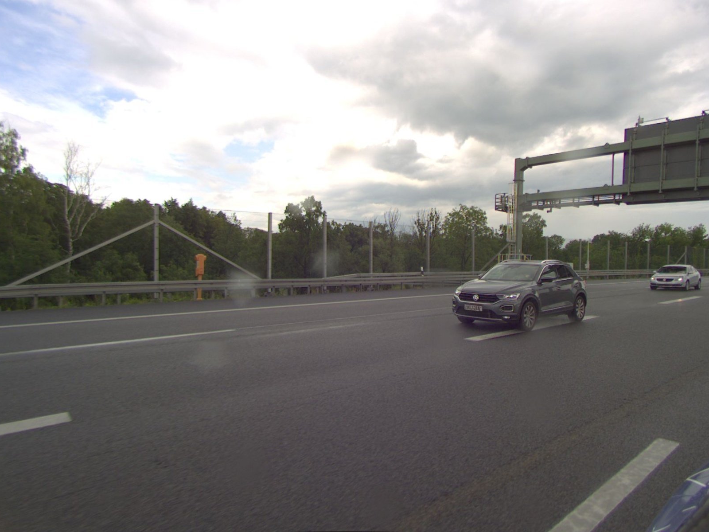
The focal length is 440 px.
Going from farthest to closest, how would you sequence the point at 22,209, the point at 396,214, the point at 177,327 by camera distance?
the point at 396,214 → the point at 22,209 → the point at 177,327

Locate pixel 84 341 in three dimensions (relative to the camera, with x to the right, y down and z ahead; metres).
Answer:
(-4.83, 1.30, 7.79)

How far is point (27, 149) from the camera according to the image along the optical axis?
44.0 m

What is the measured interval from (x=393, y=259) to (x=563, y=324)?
5051cm

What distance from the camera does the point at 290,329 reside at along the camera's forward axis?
30.7 feet

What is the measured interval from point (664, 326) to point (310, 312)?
8.75 m

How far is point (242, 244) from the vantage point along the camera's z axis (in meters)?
63.1

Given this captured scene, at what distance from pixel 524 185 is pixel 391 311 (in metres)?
30.7

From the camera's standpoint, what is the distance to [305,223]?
6156cm

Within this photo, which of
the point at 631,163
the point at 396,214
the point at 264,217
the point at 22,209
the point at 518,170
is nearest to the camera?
the point at 264,217

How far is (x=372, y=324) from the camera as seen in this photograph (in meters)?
10.1

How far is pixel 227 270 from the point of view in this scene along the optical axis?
63.8 meters

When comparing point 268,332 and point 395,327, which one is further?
point 395,327

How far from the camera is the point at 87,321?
34.7ft

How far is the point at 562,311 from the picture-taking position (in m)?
10.6

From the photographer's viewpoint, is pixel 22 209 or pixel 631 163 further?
pixel 22 209

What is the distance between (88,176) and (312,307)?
43.1 meters

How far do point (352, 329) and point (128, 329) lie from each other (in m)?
4.79

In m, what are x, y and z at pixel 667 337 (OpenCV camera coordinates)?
(6.07, 1.34, 8.67)

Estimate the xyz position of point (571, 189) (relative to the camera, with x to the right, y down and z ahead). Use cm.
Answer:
(1727, -589, 3525)

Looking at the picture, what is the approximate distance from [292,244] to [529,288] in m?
51.5

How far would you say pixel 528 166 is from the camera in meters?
38.5

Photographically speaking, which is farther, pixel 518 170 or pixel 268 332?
pixel 518 170
